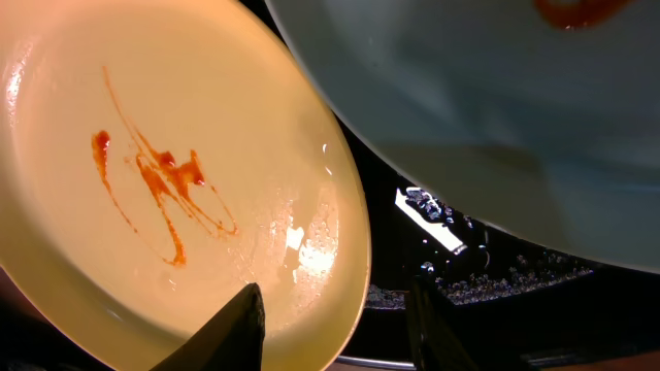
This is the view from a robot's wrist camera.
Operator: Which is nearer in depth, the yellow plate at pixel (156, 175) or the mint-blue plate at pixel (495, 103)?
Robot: The mint-blue plate is closer.
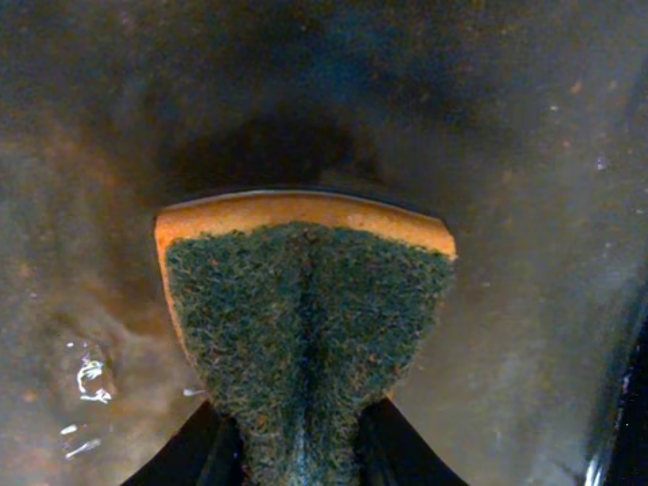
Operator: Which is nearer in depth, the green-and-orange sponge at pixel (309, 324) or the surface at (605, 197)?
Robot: The green-and-orange sponge at pixel (309, 324) is closer.
